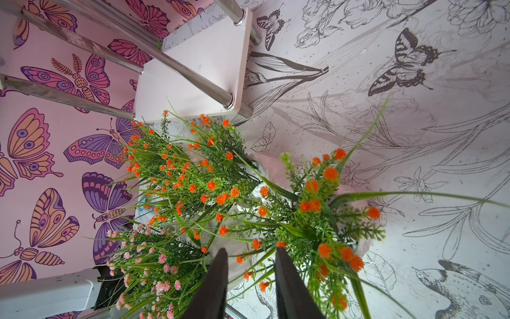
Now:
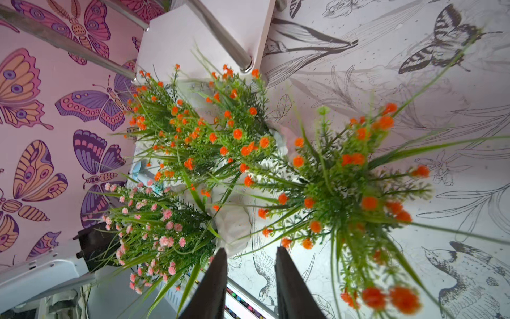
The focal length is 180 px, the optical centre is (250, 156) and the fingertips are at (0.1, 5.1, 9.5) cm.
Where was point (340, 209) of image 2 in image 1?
[309, 248]
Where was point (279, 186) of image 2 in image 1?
[256, 228]
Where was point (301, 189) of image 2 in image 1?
[275, 230]
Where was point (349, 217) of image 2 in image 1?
[314, 260]
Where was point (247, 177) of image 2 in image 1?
[222, 227]
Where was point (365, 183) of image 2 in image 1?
[328, 223]
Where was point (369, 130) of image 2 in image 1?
[319, 181]
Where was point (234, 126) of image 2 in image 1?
[213, 172]
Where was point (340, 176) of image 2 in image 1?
[305, 219]
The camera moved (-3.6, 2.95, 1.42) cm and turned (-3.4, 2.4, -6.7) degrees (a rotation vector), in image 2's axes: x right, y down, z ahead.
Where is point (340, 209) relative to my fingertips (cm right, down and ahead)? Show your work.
Same point in image 1: (309, 248)
Lens distortion: small
Corrected for the turn = (309, 248) rotated by (3.4, -2.4, 6.7) degrees = (289, 239)
Parallax in x = 289 - 340 = -51 px
Pixels from centre = 289 - 250 = 39 px
Depth = (focal length * move right - pixels from centre * move ahead) / parallax = (180 * (-3.6) - 39 * 1.42) / (-51) = (-648 - 55.38) / (-51) = -703.38 / (-51) = 13.8 cm
Right of the camera: about 6.9 cm
Down from the camera: about 3.8 cm
From the fingertips = (right, down, depth) - fingertips = (6.9, 3.8, 13.8) - (0.1, 5.1, 9.5) = (6.8, -1.3, 4.3) cm
Between the fingers? no
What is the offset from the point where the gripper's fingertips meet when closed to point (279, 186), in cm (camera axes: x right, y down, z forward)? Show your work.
Same point in image 1: (256, 228)
Lens distortion: small
Corrected for the turn = (256, 228) rotated by (3.4, -2.4, 6.7) degrees = (241, 216)
Parallax in x = 241 - 279 = -38 px
Pixels from centre = 241 - 250 = -9 px
Depth = (focal length * move right - pixels from centre * move ahead) / parallax = (180 * (-3.6) - (-9) * 1.42) / (-38) = (-648 - (-12.78)) / (-38) = -635.22 / (-38) = 16.7 cm
Right of the camera: about 2.7 cm
Down from the camera: about 2.6 cm
From the fingertips = (right, down, depth) - fingertips = (2.7, 2.6, 16.7) - (0.1, 5.1, 9.5) = (2.6, -2.5, 7.2) cm
Between the fingers? no
